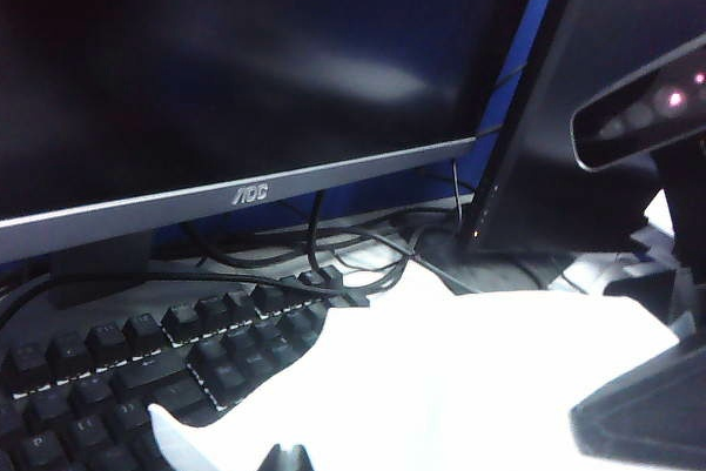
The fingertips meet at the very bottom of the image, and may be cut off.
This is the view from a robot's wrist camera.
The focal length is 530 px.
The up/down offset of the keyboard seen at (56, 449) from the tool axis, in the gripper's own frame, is 10.4 cm down.
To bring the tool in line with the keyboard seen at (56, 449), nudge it left.
